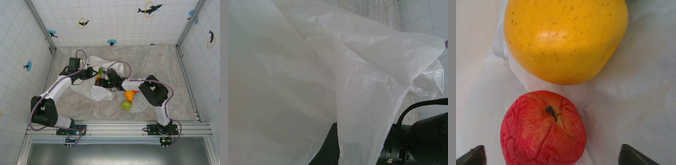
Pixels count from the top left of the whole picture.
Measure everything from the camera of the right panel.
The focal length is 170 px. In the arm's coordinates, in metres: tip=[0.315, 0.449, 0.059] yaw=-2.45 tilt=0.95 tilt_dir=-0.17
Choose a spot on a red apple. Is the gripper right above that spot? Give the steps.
Red apple: at (542, 133)
Where the gripper would land: (560, 152)
Gap right in the image ≈ -0.007 m
Gap up in the image ≈ 0.012 m
Image right, in the arm's axes = (cos(yaw), sin(yaw)) = (cos(-2.45), sin(-2.45)) = (-0.770, -0.638)
Image up, in the arm's axes = (-sin(yaw), cos(yaw)) = (0.638, -0.770)
Move = gap right × image right + gap up × image up = -0.007 × (-0.770, -0.638) + 0.012 × (0.638, -0.770) = (0.013, -0.005) m
Target = tip + move = (0.315, 0.449) + (0.013, -0.005) = (0.328, 0.444) m
Length of the move = √(0.013² + (-0.005)²) = 0.014 m
Lined up (within 0.02 m)? 0.014 < 0.02, so yes
